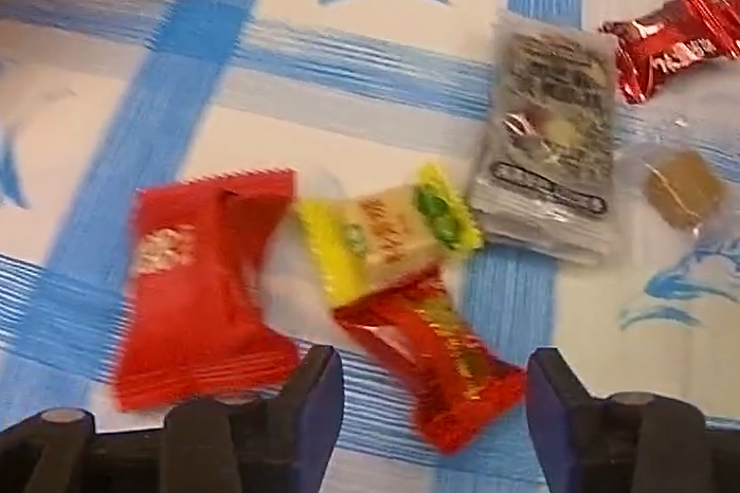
To wedge a folded napkin into the gap between the small red candy at 435,365 and the grey bar packet at 552,138, which side of the small red candy at 435,365 should it go against, from the camera's view: left or right? right
If only the left half of the picture were kept, would the grey bar packet at 552,138 be cropped out? yes
When handing tools across in bottom-to-top image order, which of the small red candy at 435,365 or the grey bar packet at 552,138 passes over first? the small red candy
